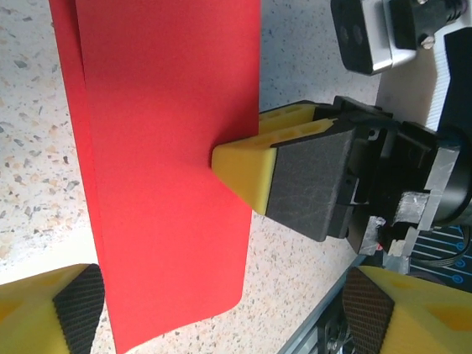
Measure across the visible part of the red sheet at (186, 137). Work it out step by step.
Physical size ≈ 9.2 cm
Endpoints: (79, 157), (257, 124)
Size in pixels = sqrt((257 - 79)^2 + (157 - 124)^2) = 181 px
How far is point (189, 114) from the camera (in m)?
0.163
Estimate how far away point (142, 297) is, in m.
0.180
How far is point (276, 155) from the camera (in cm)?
14.9
